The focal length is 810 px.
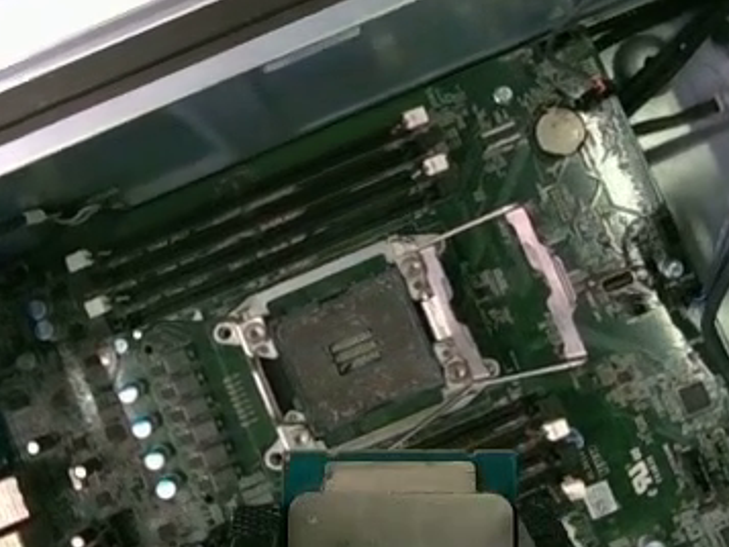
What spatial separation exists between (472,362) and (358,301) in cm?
5.2

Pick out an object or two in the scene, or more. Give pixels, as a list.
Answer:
- cpu cover (540,284)

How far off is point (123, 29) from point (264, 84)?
0.147 meters

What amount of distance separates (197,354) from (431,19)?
16.9cm

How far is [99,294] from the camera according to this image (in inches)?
12.67

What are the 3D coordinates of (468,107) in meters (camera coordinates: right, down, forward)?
(0.044, -0.070, 0.339)

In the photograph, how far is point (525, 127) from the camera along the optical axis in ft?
1.110

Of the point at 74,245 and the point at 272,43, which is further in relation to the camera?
the point at 74,245

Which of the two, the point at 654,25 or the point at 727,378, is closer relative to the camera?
the point at 727,378

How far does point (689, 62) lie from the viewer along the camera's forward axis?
357 millimetres

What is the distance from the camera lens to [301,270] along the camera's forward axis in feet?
1.106

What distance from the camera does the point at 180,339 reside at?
1.108 feet

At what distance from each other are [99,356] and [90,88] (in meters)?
0.174

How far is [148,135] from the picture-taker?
25.8 centimetres

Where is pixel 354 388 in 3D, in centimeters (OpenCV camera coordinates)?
(-0.4, 4.7, 33.5)

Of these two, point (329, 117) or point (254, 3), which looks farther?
point (329, 117)

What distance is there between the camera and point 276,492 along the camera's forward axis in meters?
0.337

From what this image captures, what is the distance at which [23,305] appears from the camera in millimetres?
337
